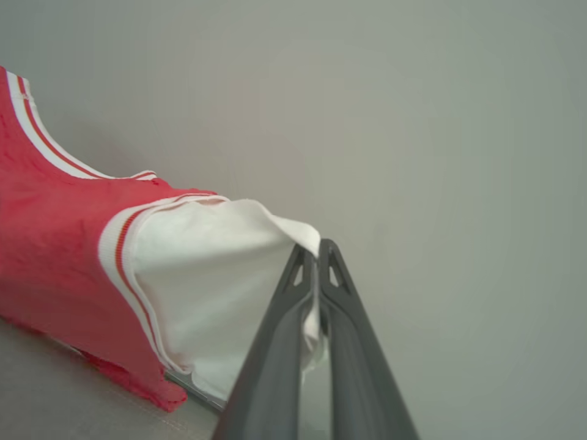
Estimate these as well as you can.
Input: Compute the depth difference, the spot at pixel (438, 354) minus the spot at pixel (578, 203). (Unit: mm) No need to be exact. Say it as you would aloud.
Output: Eighty millimetres.
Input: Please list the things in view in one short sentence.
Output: The photo shows a red and white garment with striped trim, a dark gripper, a grey surface and a plain pale wall.
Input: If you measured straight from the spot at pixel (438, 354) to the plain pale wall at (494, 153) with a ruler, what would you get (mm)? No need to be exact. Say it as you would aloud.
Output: Two hundred thirty-seven millimetres.
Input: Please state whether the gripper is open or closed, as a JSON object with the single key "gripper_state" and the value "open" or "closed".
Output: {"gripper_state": "closed"}
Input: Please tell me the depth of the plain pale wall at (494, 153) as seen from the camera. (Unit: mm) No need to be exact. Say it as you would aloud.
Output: Two hundred eighty-five millimetres.
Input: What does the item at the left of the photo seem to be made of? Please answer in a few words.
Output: Soft, woven or knitted fabric.
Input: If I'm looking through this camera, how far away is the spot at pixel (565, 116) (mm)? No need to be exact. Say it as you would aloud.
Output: Two hundred sixty-one millimetres.
